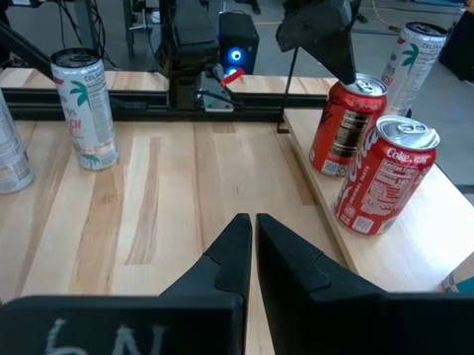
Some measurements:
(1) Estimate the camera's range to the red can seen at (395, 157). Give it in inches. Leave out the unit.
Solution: 11.1
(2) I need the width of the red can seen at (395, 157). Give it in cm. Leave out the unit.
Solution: 6.0
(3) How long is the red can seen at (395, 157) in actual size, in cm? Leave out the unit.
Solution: 12.7
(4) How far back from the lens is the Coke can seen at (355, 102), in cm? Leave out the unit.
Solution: 34.6
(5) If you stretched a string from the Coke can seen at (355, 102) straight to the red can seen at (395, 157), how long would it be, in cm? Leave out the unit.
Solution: 9.1
